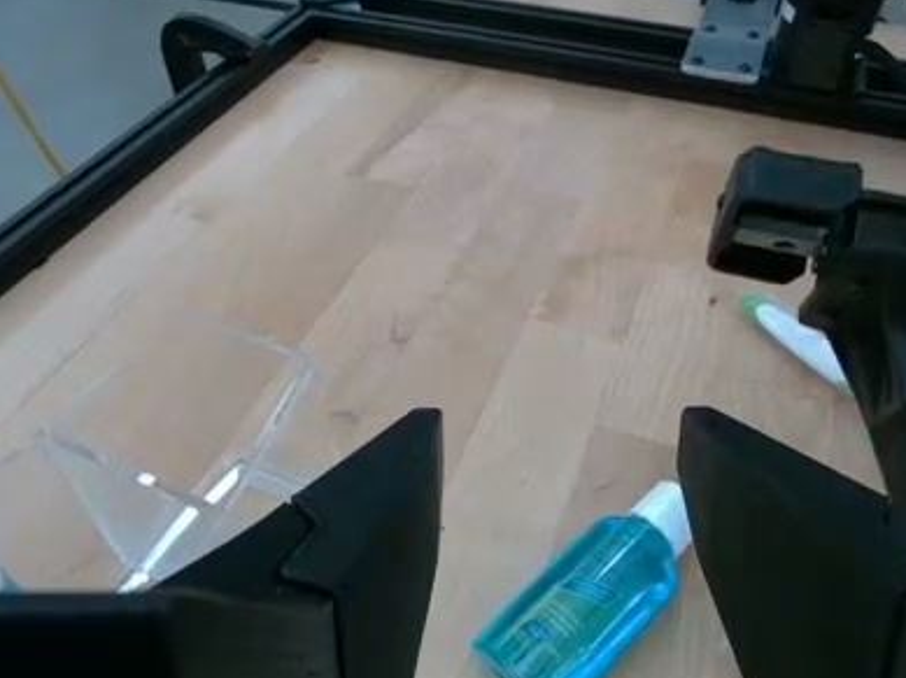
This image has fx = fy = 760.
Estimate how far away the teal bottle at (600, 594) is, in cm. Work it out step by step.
Physical span ≈ 3.5 cm
Endpoints: (560, 554), (639, 633)
Apparent span = √((639 - 560)² + (633 - 554)²) = 112 px
Distance from the camera = focal length × physical span / apparent span = 760 × 3.5 / 112 = 23.8 cm
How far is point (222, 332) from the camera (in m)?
0.354
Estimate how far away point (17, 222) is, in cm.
39.0
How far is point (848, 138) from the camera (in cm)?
46.5
